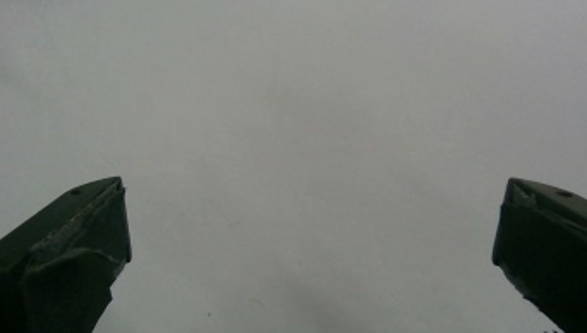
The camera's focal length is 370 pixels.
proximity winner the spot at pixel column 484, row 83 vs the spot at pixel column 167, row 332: The spot at pixel column 167, row 332.
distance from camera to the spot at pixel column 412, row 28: 26 centimeters.
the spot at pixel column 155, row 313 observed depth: 15 centimeters.
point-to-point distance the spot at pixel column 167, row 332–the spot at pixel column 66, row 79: 16 centimeters.
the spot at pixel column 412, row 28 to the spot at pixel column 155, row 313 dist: 23 centimeters.
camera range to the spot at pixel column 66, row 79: 22 centimeters.
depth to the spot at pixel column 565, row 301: 7 centimeters.
